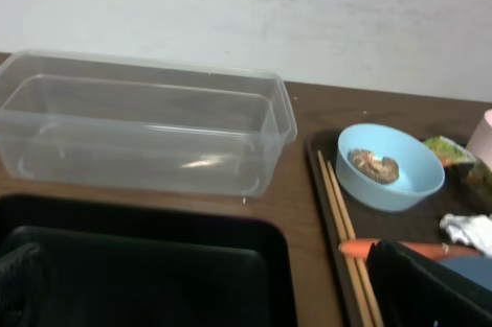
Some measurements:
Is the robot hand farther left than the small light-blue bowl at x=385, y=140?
yes

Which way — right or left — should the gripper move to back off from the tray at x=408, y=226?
left

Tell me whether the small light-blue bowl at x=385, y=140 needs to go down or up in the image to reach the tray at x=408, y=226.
down

